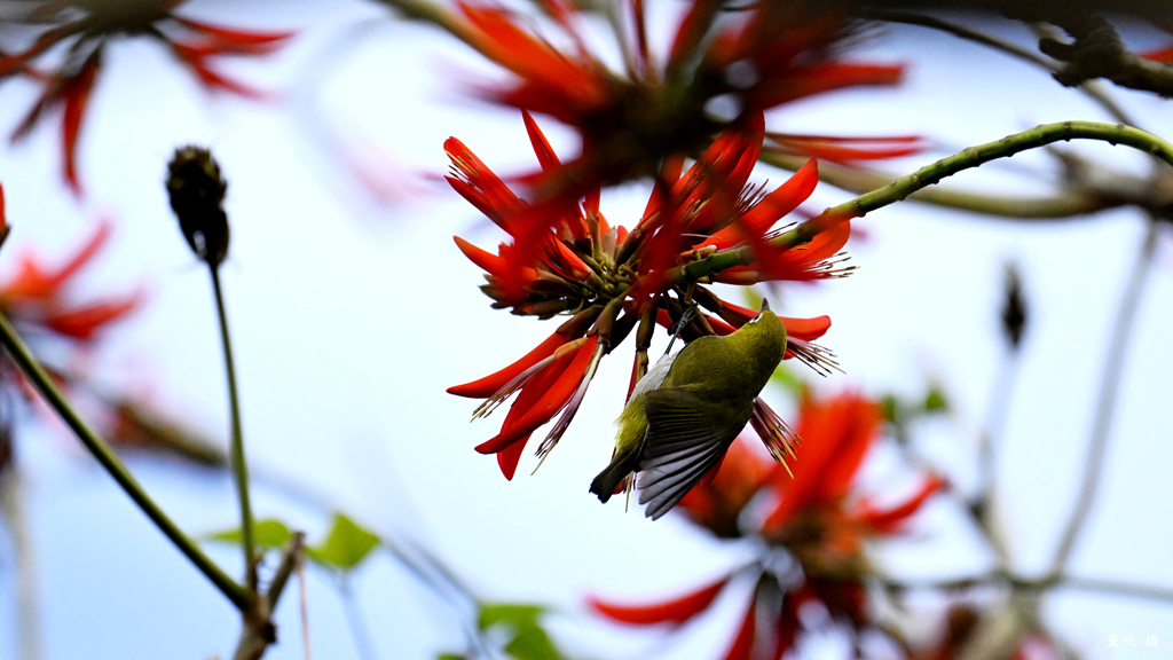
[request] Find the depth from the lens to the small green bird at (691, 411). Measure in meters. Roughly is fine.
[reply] 0.51 m
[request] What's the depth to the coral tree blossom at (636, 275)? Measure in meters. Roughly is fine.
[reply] 0.54 m
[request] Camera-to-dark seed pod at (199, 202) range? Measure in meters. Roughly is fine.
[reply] 0.56 m
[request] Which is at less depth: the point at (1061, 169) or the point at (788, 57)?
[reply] the point at (788, 57)
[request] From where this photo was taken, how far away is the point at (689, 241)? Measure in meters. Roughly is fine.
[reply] 0.54 m
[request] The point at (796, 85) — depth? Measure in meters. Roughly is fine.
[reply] 0.48 m
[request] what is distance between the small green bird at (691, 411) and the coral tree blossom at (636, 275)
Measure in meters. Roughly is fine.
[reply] 0.06 m
